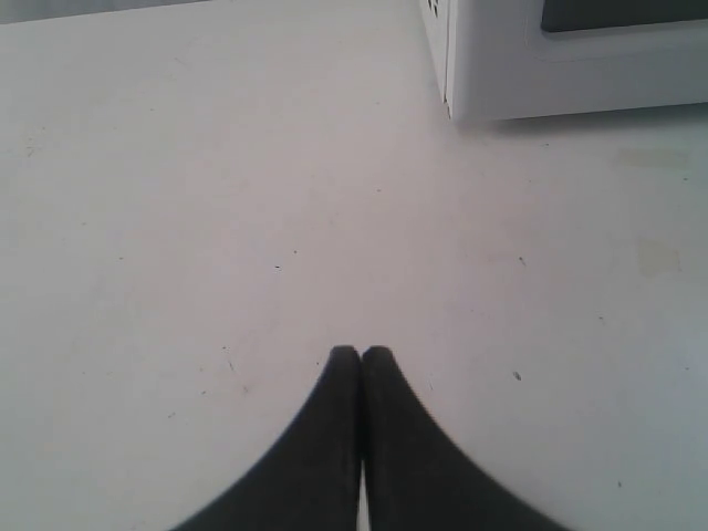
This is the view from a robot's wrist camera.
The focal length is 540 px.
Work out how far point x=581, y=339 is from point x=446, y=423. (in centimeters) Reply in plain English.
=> The distance separating point x=581, y=339 and point x=446, y=423 is roughly 8.2 cm.
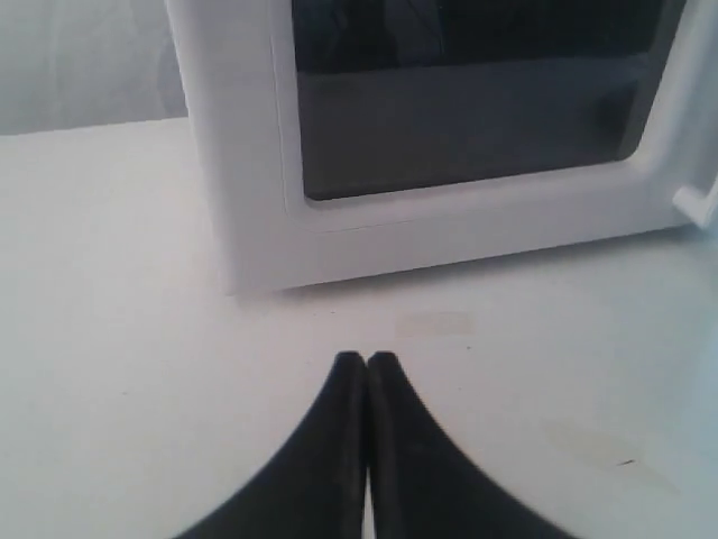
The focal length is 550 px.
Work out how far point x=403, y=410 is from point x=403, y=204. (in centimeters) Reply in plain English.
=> The distance separating point x=403, y=410 and point x=403, y=204 is roughly 26.9 cm.
